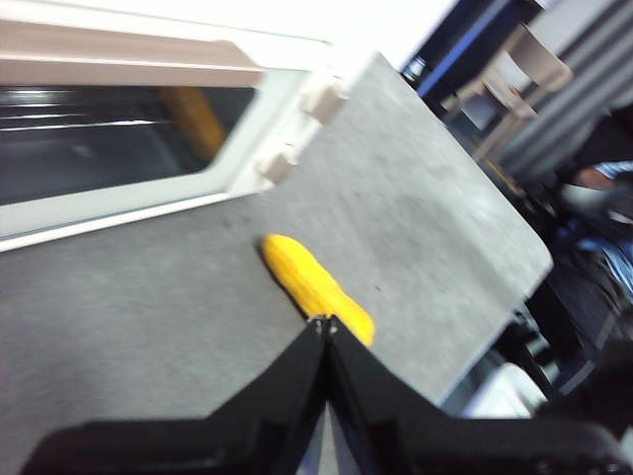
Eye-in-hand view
How far is the corn at 313,285 from where the picture was taken? Answer in meters.
0.405 m.
Depth estimate for the spot at 111,316, please. Answer in meters.
0.320 m.
How much farther from the camera is the spot at 65,247 than the spot at 98,13? Answer in meters.
0.147 m.
Let me check the distance from the corn at 313,285 to the spot at 216,159. Answer in meters.
0.136 m.
Range to the spot at 210,400? Answer in meters.
0.323 m.
